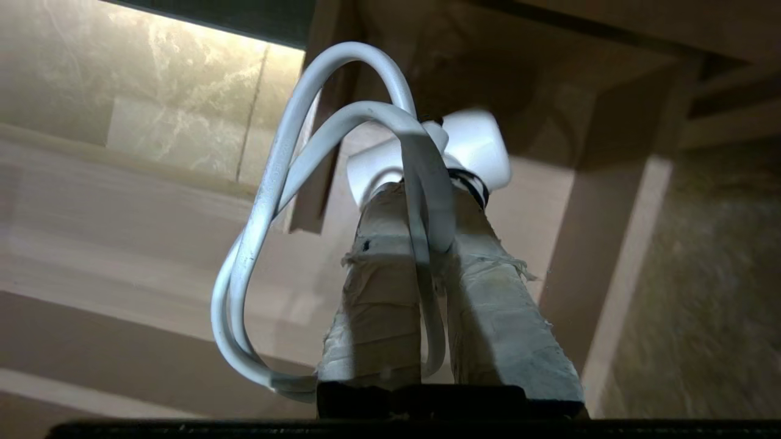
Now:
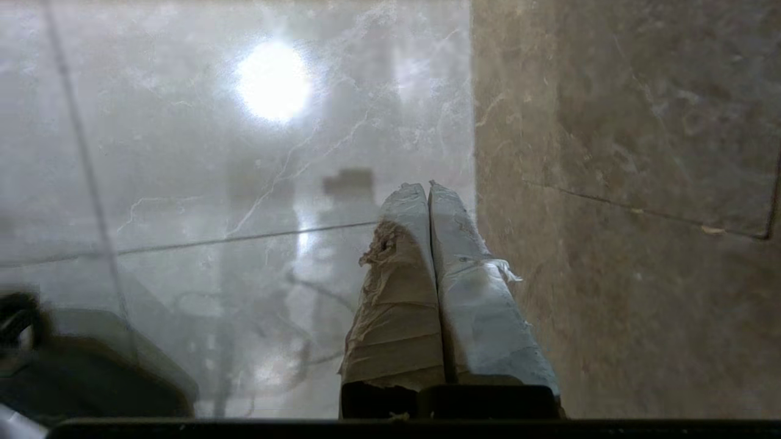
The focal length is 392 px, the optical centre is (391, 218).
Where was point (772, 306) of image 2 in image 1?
out of view
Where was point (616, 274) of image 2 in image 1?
out of view
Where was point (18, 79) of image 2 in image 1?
[207, 175]
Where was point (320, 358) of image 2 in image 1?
out of view
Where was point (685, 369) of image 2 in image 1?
out of view
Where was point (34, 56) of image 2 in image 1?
[224, 163]
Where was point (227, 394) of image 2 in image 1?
out of view
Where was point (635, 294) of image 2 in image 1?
out of view
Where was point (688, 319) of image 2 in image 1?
out of view
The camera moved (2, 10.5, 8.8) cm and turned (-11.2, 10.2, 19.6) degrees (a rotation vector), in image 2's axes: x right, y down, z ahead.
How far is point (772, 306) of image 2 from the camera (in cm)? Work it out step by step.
In image 1: out of view, so can't triangulate
Depth by eye ≈ 23.0 cm
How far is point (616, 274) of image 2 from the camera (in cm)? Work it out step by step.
In image 1: out of view, so can't triangulate
Depth by eye ≈ 35.4 cm
